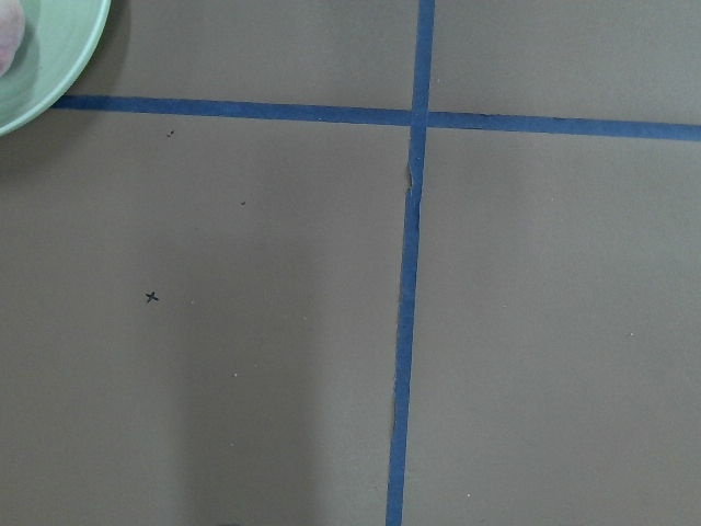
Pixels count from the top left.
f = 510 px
1. depth of the surface at 309,204
0.329 meters
2. Guess how far the surface at 57,507 is from the lens.
0.337 meters
3. Can you tell how far the surface at 41,381 is from the camera?
0.336 meters
4. So how far away from us is the surface at 134,65 in this picture?
0.331 meters
5. How far back from the lens is the surface at 122,183?
0.332 meters
6. Say how far the surface at 134,65 is from the surface at 309,204.
0.147 meters
7. distance from camera to the surface at 632,56?
0.323 meters
